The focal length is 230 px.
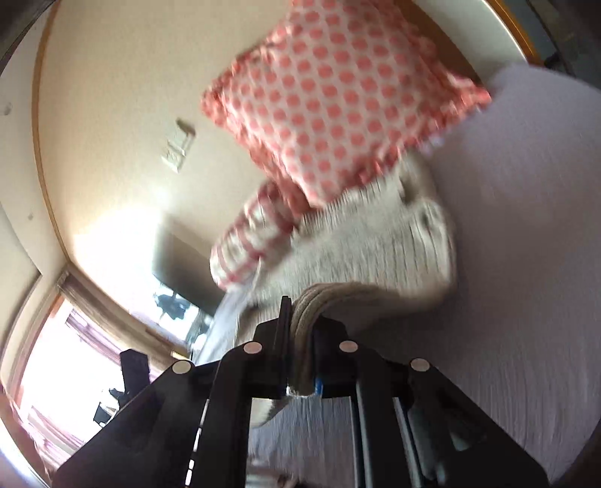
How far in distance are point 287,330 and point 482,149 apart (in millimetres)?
326

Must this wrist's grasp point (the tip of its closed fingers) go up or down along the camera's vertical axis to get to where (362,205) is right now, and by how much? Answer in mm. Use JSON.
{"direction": "up", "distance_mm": 113}

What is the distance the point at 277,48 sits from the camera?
1.028 feet

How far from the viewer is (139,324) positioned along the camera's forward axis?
2.637m

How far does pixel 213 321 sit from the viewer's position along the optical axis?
0.773m

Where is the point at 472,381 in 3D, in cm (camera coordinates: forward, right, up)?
(11.1, 12.8, -9.7)

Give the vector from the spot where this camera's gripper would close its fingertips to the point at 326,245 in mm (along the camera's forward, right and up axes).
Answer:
(303, 54, 41)

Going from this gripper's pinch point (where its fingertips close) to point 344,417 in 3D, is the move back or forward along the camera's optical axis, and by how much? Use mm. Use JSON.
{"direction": "forward", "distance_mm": 51}

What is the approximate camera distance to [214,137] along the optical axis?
591 mm

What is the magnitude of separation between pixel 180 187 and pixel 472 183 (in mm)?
837

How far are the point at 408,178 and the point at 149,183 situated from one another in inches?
34.36

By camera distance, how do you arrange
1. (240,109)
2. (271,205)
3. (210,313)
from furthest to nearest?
1. (210,313)
2. (271,205)
3. (240,109)

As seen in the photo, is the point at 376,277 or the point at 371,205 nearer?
the point at 376,277

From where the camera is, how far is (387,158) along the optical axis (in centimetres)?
40.9

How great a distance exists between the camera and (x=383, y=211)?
0.337 meters

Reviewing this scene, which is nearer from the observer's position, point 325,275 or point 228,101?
point 325,275

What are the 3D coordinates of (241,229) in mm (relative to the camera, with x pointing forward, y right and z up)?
(627, -154, 50)

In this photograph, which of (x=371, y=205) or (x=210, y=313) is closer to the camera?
(x=371, y=205)

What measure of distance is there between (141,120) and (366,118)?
710 mm

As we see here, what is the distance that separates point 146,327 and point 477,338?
138.42 inches

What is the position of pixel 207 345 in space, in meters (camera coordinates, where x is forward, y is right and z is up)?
(0.678, -0.295, -0.321)

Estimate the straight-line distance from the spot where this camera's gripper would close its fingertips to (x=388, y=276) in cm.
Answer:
16.1

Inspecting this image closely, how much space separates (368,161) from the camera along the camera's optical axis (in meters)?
0.422

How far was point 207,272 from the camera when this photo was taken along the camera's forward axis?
1.074 meters

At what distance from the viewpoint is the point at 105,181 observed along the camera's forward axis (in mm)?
771

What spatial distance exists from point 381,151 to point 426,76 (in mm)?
188

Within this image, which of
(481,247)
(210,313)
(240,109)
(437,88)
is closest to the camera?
(481,247)
